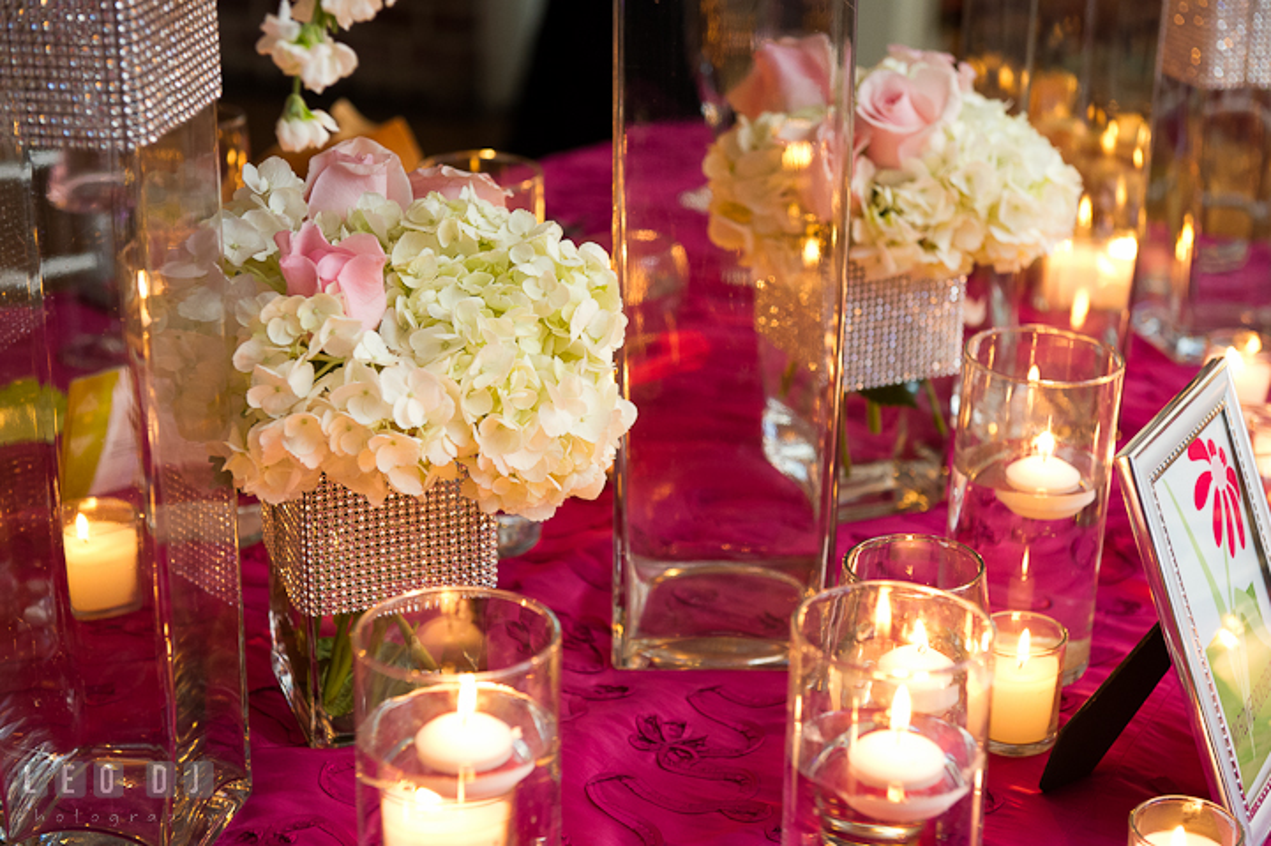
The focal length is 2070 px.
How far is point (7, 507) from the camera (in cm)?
98.3
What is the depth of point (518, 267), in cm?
102.1
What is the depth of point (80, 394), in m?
0.973
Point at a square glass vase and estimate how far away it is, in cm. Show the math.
Pixel: (357, 578)
Opposite edges: (279, 684), (445, 483)
Span in the image = √((445 − 279)² + (684 − 483)²) = 261 px
Physical span ≈ 13.7 cm
Distance from the camera = focal length × physical span ÷ span in the image = 2070 × 13.7 ÷ 261 = 108.7 cm
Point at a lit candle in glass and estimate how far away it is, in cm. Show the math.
Pixel: (101, 557)
Opposite edges: (101, 498), (101, 615)
Span in the image = 615 − 498 = 117 px
Physical span ≈ 5.5 cm
Distance from the camera = focal length × physical span ÷ span in the image = 2070 × 5.5 ÷ 117 = 97.3 cm
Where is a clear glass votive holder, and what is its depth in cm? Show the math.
Pixel: (1037, 470)
Opposite edges: (1030, 325), (1065, 682)
Span in the image = √((1065 − 1030)² + (682 − 325)²) = 359 px
Physical span ≈ 20.4 cm
Distance from the camera = focal length × physical span ÷ span in the image = 2070 × 20.4 ÷ 359 = 117.6 cm
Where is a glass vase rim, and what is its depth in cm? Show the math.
Pixel: (440, 675)
Opposite edges: (352, 640), (560, 633)
Span in the image = √((560 − 352)² + (640 − 633)²) = 208 px
Physical span ≈ 9.1 cm
Distance from the camera = focal length × physical span ÷ span in the image = 2070 × 9.1 ÷ 208 = 90.6 cm
